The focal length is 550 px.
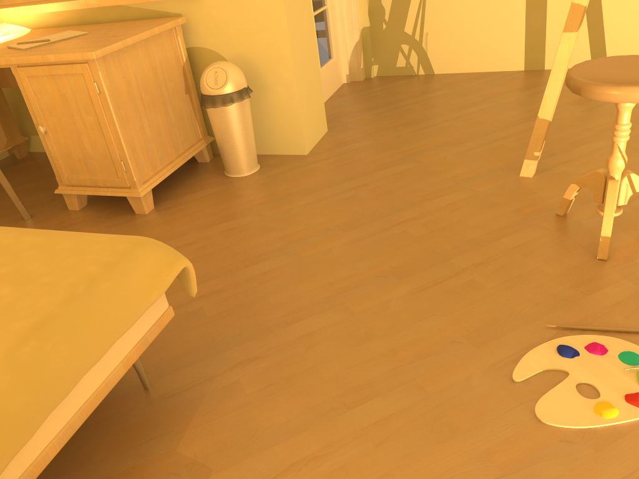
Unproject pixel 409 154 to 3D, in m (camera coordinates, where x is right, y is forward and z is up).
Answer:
(0.43, 2.67, 0.41)

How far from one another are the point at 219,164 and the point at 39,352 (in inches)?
75.3

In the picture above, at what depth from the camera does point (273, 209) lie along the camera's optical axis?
237 centimetres

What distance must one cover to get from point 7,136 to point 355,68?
2.26 metres

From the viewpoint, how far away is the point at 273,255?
2.05m

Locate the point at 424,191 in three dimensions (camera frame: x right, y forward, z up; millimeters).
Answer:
(439, 2325, 201)

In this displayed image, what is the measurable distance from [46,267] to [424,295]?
1.06m

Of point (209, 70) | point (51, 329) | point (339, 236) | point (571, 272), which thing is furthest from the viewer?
point (209, 70)

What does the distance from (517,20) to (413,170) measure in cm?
163

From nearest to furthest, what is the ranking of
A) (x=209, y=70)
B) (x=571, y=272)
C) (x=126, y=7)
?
(x=571, y=272)
(x=209, y=70)
(x=126, y=7)

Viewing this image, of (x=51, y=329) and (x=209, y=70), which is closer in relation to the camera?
(x=51, y=329)

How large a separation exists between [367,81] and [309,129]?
1.20 meters

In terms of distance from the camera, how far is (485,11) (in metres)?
3.50

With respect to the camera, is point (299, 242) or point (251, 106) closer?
point (299, 242)

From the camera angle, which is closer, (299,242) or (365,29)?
(299,242)

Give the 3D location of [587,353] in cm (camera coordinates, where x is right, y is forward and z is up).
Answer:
(69, 142, -29)

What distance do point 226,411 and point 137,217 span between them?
4.32 feet

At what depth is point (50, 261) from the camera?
1.34 meters

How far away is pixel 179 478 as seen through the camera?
1268 mm

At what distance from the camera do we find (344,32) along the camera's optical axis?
3.73 metres

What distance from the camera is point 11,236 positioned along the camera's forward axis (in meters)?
1.49

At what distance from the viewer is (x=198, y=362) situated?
1600 millimetres

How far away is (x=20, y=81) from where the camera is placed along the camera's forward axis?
2.32 m
